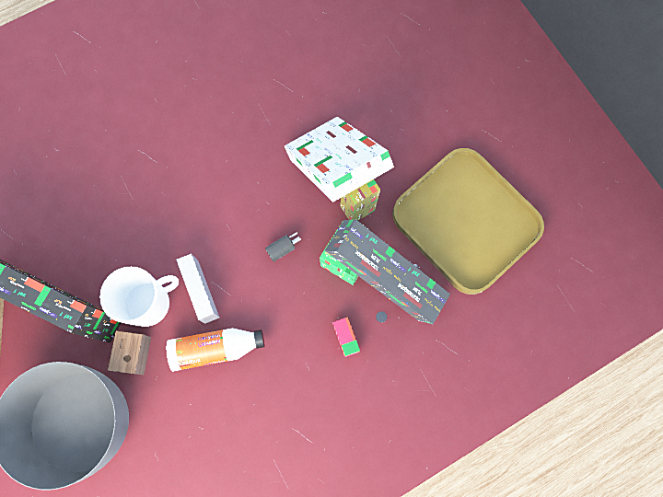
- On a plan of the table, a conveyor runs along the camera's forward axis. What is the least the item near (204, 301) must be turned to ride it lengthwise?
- 25 deg
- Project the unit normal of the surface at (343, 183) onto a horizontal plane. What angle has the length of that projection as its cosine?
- 44 deg
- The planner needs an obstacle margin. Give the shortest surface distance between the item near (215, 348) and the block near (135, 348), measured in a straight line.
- 3.8cm
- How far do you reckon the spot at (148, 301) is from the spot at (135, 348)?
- 9.7cm
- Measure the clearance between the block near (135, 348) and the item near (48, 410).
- 0.9cm
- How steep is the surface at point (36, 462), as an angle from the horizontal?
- 79 deg
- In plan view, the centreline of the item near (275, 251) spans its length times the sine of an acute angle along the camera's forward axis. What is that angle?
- 32 deg
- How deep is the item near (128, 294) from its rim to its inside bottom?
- 9.8cm
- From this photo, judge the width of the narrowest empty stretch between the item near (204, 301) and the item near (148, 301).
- 0.9cm
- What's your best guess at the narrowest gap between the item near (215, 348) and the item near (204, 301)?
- 2.0cm
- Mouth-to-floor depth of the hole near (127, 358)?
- 0.7cm
